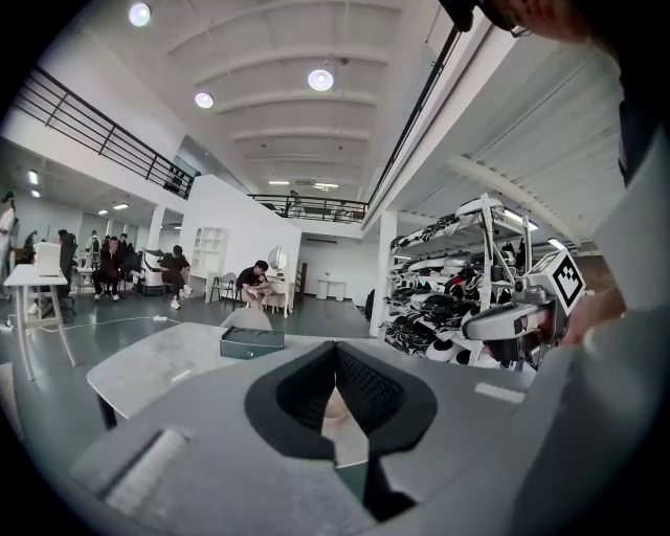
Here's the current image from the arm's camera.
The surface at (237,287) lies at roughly 261 centimetres from the camera.
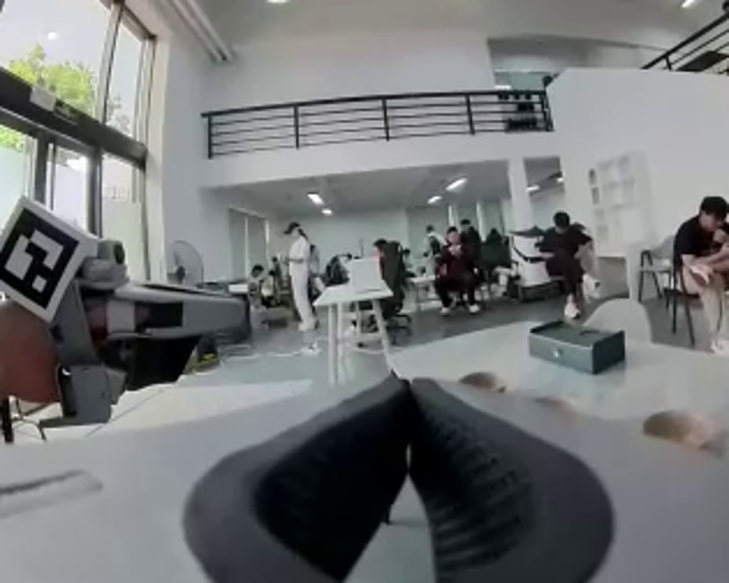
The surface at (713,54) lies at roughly 284 centimetres from the camera.
